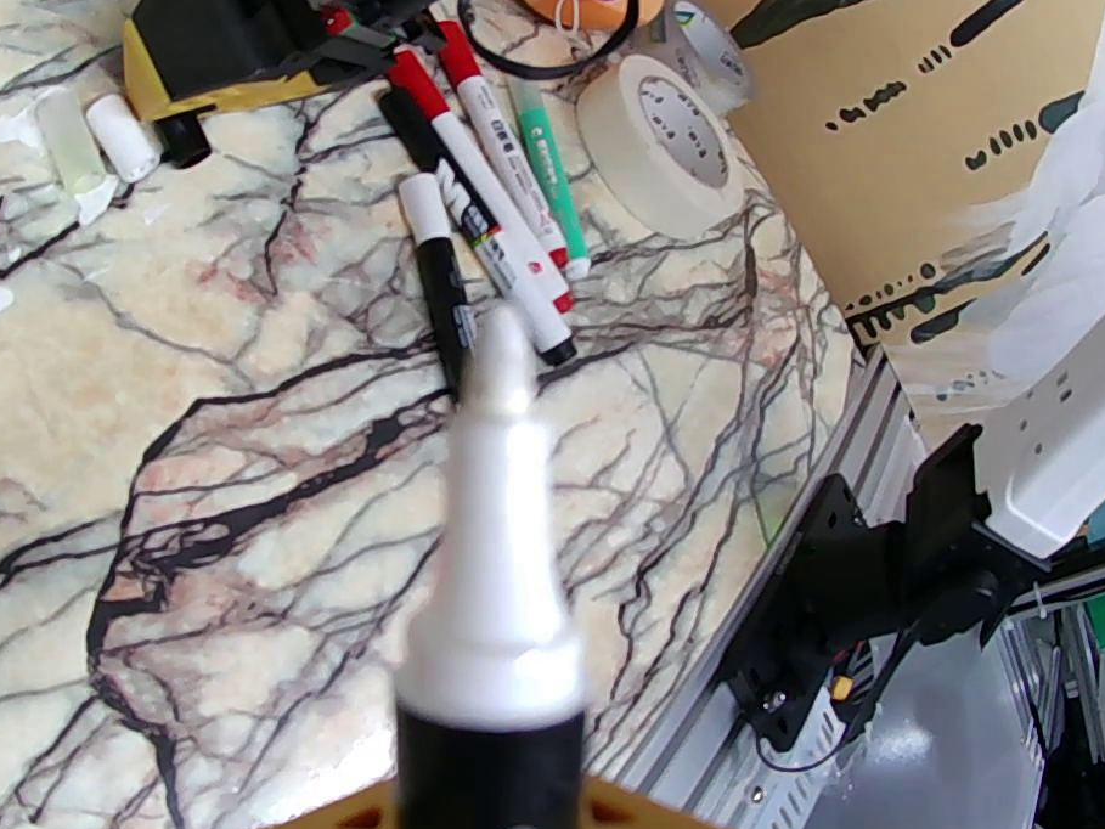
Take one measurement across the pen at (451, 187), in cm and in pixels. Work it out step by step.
Actual size ≈ 14.6 cm
Edges: (387, 91), (567, 360)
Size in pixels = √((567 − 387)² + (360 − 91)²) = 324 px
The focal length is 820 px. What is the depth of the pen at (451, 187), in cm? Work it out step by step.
Depth = focal length × actual size ÷ size in pixels = 820 × 14.6 ÷ 324 = 37.0 cm
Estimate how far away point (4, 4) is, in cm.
24.2
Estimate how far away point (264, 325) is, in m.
0.277
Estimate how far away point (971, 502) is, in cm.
32.2
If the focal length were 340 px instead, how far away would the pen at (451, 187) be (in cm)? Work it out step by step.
Depth = focal length × actual size ÷ size in pixels = 340 × 14.6 ÷ 324 = 15.3 cm
